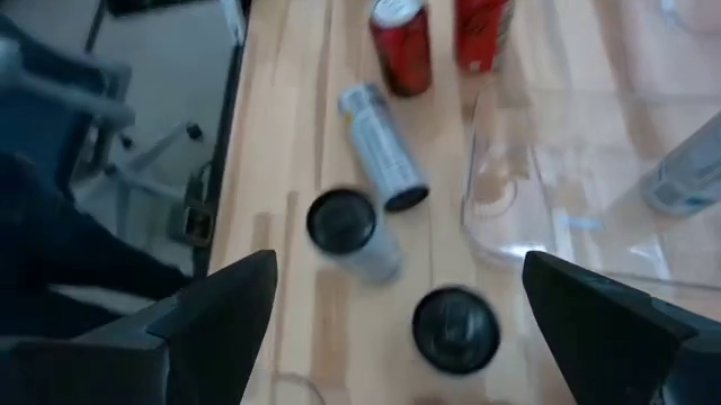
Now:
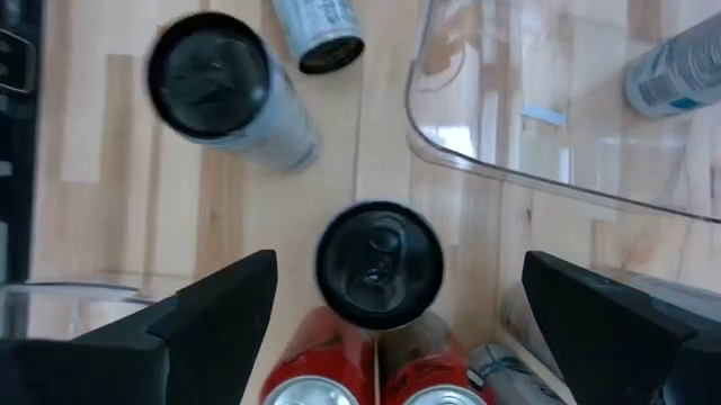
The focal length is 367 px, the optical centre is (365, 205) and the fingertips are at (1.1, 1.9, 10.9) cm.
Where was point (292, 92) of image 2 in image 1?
[386, 226]
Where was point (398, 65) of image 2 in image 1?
[454, 200]
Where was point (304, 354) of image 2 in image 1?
out of view
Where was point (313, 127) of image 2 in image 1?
[399, 248]
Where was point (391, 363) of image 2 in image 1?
out of view
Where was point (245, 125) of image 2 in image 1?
[359, 247]
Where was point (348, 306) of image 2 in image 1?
[436, 360]
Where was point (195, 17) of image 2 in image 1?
[333, 190]
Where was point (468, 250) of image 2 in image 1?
[534, 341]
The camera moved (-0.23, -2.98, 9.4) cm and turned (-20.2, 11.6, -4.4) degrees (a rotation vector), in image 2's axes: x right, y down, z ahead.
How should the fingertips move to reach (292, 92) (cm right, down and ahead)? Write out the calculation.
Same point in image 1: (386, 226)
Lens distortion: small, but there's too little parallax to triangulate reliably
Depth by eye ≈ 19.0 cm
Right of the camera = (x - centre x) * depth / focal length = (292 - 365) * 19.0 / 367 = -3.8 cm
Down from the camera = (y - centre y) * depth / focal length = (92 - 205) * 19.0 / 367 = -5.9 cm
From the fingertips = (right, down, depth) - fingertips = (-3.8, -5.9, 19.0) - (1.1, 1.9, 10.9) = (-4.9, -7.8, 8.1) cm
Between the fingers? no
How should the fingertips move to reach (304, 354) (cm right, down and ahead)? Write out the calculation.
Same point in image 1: out of view, so can't triangulate
Depth by eye ≈ 19.8 cm
Right of the camera = (x - centre x) * depth / focal length = (304 - 365) * 19.8 / 367 = -3.3 cm
Down from the camera = (y - centre y) * depth / focal length = (354 - 205) * 19.8 / 367 = 8.0 cm
From the fingertips = (right, down, depth) - fingertips = (-3.3, 8.0, 19.8) - (1.1, 1.9, 10.9) = (-4.4, 6.1, 8.9) cm
Between the fingers? no
